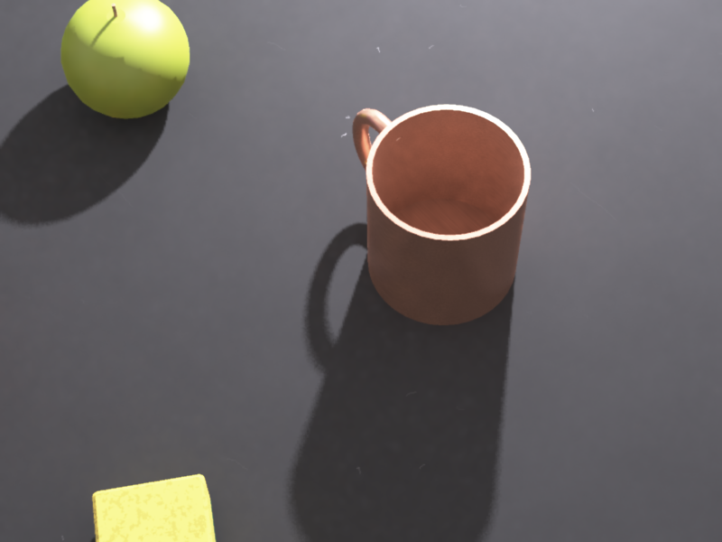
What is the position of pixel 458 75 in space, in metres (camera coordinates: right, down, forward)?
(0.064, -0.130, 0.935)

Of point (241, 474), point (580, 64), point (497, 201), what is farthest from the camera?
point (580, 64)

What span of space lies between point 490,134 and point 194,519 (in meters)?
0.272

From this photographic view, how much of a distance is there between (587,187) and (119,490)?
13.71 inches

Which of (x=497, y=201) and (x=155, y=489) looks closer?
(x=155, y=489)

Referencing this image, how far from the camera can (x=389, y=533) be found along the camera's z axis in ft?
2.539

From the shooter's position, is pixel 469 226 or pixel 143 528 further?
pixel 469 226

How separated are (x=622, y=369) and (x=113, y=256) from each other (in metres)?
0.315

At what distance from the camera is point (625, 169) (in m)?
0.895

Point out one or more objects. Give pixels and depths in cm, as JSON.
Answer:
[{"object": "mug", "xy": [442, 194], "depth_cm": 87.7}]

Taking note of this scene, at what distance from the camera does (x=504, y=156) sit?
0.813 metres

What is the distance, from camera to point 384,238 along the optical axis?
30.98 inches

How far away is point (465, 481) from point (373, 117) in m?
0.214

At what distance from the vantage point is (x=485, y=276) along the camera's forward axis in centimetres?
80.2

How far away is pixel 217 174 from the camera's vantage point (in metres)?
0.897

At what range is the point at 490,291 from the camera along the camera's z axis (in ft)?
2.696

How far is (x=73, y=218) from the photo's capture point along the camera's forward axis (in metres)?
0.882

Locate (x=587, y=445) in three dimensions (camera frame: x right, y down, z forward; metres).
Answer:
(0.128, 0.099, 0.799)
